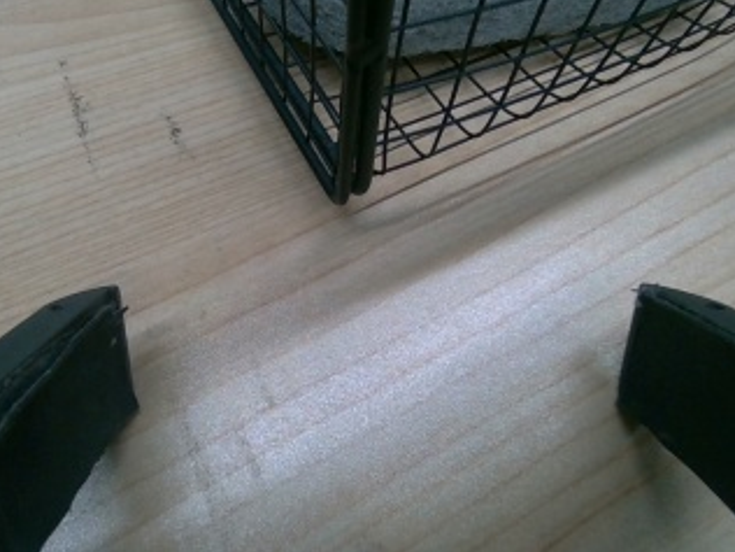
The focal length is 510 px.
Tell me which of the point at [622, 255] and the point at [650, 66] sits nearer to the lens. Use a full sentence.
Between the point at [650, 66] and the point at [622, 255], the nearer to the camera turns out to be the point at [622, 255].
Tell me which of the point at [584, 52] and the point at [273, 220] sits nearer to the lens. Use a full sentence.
Between the point at [273, 220] and the point at [584, 52], the nearer to the camera turns out to be the point at [273, 220].
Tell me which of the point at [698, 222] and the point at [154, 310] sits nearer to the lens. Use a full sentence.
Between the point at [154, 310] and the point at [698, 222], the nearer to the camera turns out to be the point at [154, 310].
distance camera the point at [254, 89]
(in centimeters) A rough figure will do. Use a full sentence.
Measured from the camera, the point at [254, 89] is 13 cm away.
